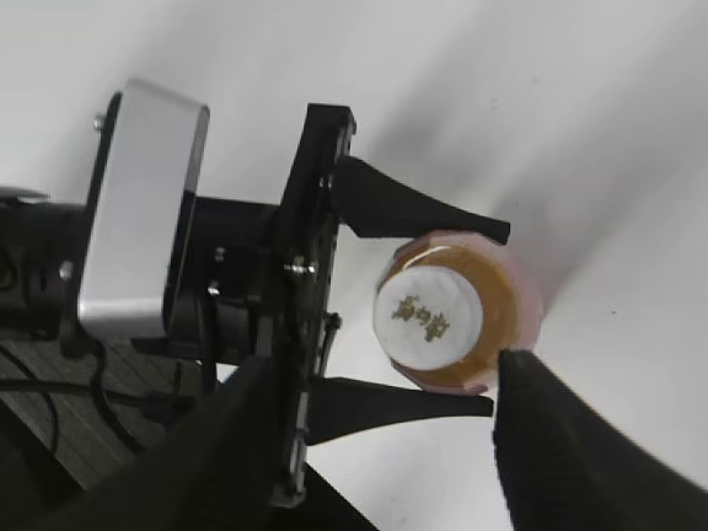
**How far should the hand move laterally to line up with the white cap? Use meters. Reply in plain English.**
0.012 meters right, approximately.

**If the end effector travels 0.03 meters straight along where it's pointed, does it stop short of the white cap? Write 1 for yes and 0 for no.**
1

